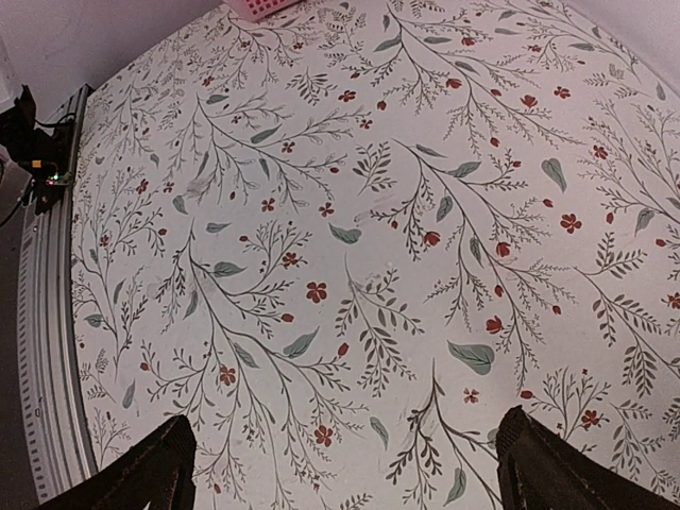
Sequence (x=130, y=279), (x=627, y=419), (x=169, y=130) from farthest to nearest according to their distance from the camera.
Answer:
(x=169, y=130) > (x=130, y=279) > (x=627, y=419)

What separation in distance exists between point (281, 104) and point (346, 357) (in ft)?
0.86

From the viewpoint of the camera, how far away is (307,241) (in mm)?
286

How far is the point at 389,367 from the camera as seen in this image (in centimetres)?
23.4

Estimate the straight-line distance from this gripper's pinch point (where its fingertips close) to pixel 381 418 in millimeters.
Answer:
143

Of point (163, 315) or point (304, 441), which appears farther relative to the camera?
point (163, 315)

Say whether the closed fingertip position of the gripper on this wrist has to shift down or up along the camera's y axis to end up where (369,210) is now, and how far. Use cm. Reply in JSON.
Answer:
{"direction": "up", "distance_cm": 8.5}

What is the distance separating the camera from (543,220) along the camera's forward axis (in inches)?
9.54

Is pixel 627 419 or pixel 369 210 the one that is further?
pixel 369 210

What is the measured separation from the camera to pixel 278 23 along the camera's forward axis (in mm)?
429

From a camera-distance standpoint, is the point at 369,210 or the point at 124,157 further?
the point at 124,157

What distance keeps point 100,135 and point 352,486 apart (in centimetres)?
55.9

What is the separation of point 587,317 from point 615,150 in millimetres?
154

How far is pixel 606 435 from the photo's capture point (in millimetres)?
176

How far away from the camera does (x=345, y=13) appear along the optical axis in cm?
40.1

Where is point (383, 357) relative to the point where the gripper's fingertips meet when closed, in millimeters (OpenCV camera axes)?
(27, 19, 144)

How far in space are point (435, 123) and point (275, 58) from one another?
0.22m

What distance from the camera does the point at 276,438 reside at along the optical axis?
0.763 feet

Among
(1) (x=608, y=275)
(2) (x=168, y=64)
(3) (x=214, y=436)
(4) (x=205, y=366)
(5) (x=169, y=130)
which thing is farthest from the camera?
(2) (x=168, y=64)

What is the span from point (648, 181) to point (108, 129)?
0.66 m

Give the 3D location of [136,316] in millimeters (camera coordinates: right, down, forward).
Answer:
(-195, 60, 303)

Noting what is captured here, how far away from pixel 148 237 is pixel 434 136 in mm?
292

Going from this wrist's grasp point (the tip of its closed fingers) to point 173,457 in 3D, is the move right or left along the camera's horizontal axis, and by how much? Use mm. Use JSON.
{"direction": "left", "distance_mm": 47}

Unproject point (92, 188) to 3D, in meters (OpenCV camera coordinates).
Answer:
(-0.333, -0.086, 0.402)

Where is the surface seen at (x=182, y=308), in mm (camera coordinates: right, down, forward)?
(-139, 49, 293)

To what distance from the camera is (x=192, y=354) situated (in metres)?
0.27

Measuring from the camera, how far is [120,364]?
11.36 inches
